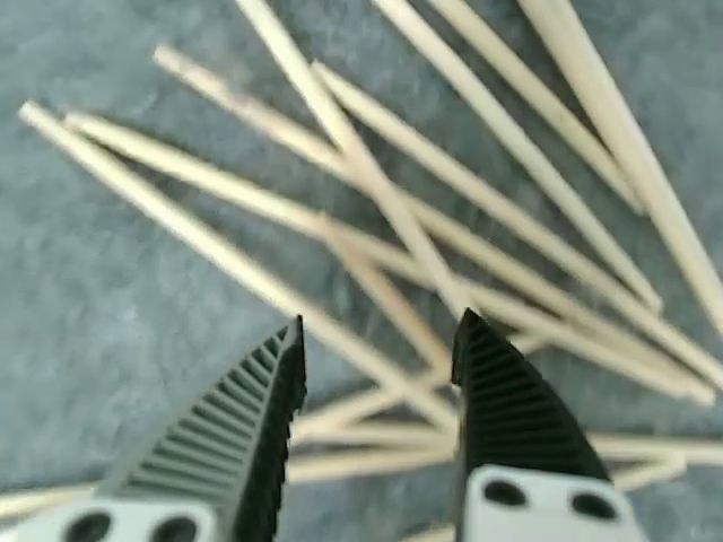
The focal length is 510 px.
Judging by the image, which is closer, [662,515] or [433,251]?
[433,251]

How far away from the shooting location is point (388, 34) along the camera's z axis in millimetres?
137

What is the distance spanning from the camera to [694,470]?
0.178m

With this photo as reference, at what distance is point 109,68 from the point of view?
0.433 feet

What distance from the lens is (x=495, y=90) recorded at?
0.471 ft

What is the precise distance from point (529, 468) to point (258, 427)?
4.6 cm

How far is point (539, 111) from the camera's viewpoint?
0.475 ft

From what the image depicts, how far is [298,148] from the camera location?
0.139 m

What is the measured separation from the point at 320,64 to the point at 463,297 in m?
0.076

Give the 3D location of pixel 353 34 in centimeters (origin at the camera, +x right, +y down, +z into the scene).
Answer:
(-0.2, -6.4, 13.7)

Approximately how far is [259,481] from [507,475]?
40 mm

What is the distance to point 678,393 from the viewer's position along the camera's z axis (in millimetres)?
170

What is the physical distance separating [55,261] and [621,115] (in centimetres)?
16.4

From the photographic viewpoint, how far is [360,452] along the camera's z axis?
16.2 cm

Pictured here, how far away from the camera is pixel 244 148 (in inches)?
5.47

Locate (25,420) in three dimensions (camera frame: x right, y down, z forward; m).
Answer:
(-0.097, 0.043, 0.149)

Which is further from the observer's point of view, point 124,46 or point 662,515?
point 662,515

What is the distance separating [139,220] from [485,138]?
99 mm

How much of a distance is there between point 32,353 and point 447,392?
0.400ft

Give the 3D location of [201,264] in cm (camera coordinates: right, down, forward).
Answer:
(-4.5, -0.3, 14.4)

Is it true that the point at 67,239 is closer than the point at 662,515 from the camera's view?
Yes
